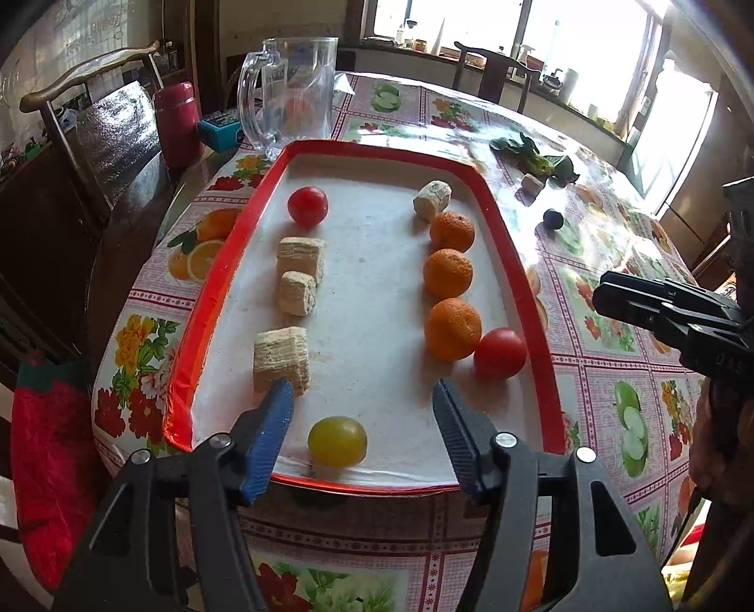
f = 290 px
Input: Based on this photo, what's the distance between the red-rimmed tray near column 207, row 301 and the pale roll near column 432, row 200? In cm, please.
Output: 19.0 cm.
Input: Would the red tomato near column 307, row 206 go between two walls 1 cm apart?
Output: No.
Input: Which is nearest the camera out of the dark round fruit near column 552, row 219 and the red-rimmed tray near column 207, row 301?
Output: The red-rimmed tray.
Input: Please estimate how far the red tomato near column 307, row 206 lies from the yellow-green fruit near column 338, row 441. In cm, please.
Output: 16.7 cm.
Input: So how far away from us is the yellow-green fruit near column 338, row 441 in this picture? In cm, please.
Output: 11.7 cm.
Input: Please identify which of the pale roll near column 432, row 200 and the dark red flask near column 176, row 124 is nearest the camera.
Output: The pale roll.
